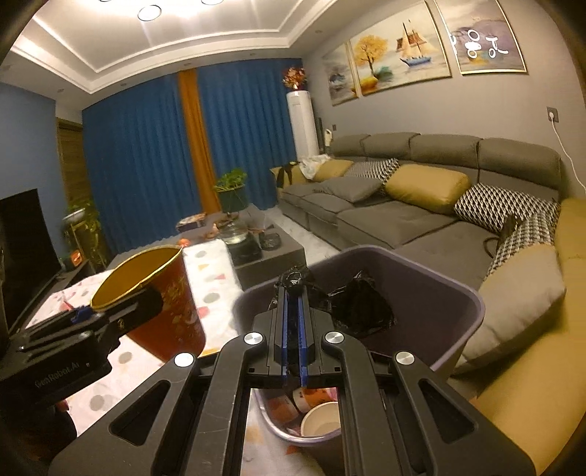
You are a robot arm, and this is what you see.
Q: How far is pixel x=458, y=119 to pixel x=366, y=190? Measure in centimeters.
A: 100.8 cm
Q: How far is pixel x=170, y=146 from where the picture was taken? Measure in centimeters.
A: 268.4 cm
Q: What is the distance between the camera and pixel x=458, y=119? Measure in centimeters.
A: 120.6 cm
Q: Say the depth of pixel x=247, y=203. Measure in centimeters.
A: 143.9 cm
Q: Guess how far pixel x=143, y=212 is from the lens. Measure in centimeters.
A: 278.4 cm
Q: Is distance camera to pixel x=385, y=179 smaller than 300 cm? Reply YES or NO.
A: YES
